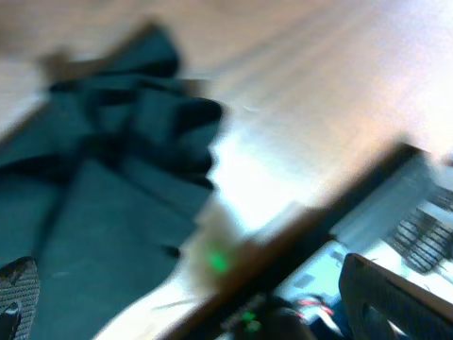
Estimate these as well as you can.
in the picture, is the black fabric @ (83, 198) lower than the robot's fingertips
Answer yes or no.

no

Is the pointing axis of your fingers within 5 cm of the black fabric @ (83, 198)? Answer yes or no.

no

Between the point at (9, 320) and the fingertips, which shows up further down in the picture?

the point at (9, 320)

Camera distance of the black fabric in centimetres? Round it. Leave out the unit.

19

